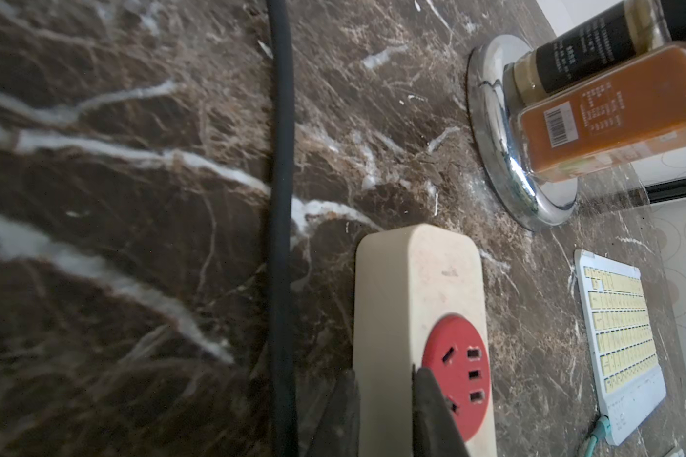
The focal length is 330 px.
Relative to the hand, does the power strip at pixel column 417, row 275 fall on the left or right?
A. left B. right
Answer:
B
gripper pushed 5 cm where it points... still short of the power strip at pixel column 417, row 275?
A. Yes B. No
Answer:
B
